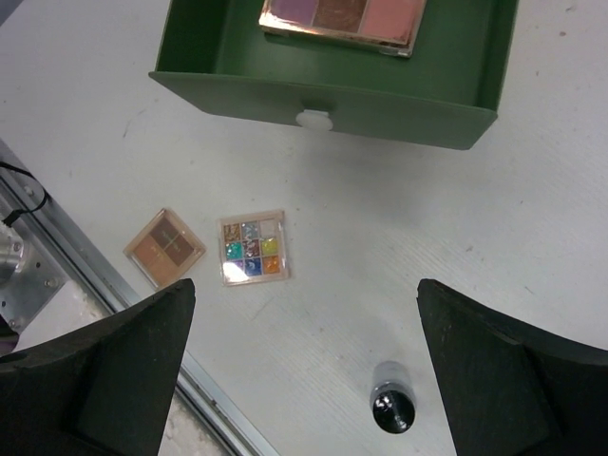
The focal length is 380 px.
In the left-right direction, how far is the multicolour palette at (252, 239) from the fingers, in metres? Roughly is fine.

0.05 metres to the left

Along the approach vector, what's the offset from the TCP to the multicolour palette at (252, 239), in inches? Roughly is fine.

7 inches

